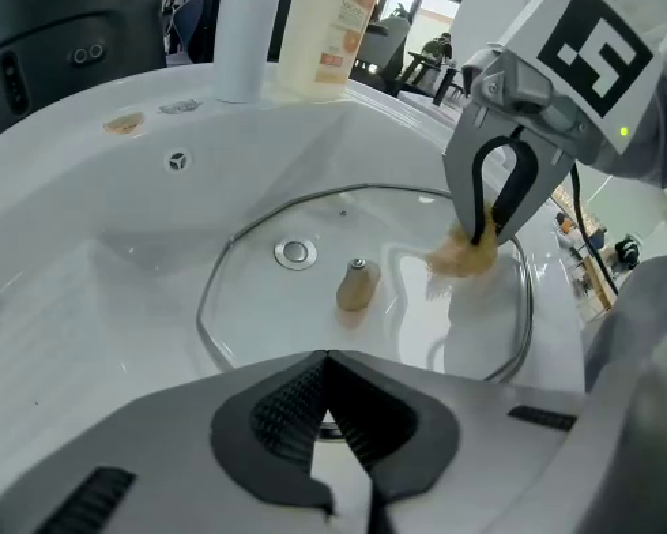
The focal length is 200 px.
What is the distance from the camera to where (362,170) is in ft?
1.079

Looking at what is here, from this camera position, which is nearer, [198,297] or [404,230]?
[198,297]

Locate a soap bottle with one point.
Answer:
(331,7)

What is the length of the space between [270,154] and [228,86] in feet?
0.301

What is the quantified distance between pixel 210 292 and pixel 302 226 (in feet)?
0.536

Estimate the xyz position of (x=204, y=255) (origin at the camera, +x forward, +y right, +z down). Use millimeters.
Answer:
(217, -152, -12)

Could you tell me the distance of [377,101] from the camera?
0.281m

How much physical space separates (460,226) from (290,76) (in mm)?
276

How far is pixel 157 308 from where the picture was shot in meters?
0.147

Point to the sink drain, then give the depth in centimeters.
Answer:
(293, 255), 27.9 centimeters

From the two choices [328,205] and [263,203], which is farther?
[328,205]

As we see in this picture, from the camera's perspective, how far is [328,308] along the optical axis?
0.246 meters

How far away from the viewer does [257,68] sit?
14.5 centimetres

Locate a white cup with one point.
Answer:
(244, 42)

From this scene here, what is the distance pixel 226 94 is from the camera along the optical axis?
0.498ft

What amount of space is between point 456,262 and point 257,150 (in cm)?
23.6

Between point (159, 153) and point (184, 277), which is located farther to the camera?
point (184, 277)

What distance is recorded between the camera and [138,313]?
12.7cm

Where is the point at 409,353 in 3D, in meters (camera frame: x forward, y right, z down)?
(0.230, 0.090, 0.104)

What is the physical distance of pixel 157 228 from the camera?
160 mm
